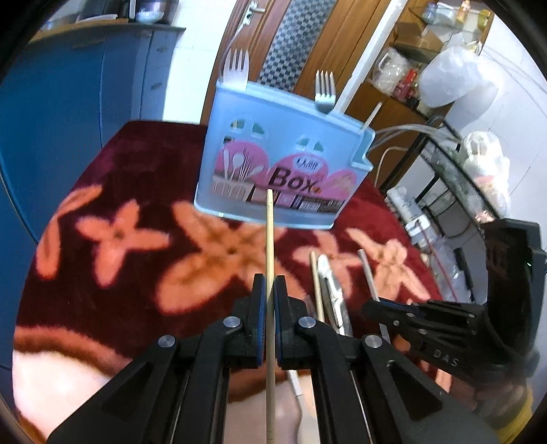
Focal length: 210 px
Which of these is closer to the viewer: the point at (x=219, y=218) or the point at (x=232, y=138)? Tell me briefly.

Should be the point at (x=232, y=138).

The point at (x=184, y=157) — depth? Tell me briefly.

Close to 293 mm.

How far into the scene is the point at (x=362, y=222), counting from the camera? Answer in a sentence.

It's about 340 mm away.

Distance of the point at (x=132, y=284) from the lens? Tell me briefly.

143 mm.

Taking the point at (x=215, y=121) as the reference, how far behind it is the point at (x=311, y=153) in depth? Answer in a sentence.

It's 28 mm farther away.

